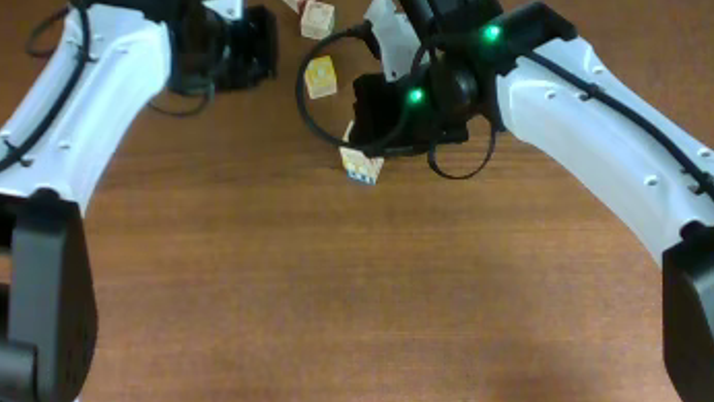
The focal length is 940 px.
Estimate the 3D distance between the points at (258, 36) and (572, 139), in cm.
33.1
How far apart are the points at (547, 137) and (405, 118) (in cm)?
18.8
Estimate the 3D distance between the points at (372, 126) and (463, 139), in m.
0.095
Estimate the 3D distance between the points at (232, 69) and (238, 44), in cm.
2.2
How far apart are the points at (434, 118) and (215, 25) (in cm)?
19.1
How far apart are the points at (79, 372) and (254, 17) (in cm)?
37.3
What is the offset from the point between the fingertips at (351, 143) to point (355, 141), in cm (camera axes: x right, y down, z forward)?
0.4, -0.2, -1.5
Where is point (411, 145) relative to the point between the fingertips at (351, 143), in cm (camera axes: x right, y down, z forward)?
4.9, 0.0, -9.2
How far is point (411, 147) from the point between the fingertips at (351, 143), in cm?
10.5
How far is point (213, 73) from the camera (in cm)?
78.6
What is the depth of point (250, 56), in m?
0.806
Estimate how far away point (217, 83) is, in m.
0.814
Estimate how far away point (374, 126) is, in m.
0.760
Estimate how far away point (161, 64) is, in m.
0.628
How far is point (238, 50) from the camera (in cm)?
79.5
